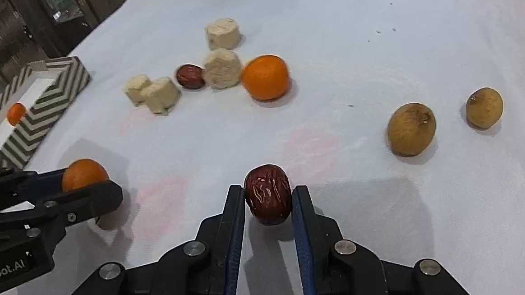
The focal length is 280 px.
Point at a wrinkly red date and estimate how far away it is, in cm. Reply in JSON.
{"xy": [266, 183], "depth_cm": 12.1}
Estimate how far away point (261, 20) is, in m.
0.271
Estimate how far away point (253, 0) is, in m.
0.311
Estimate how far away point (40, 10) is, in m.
1.364
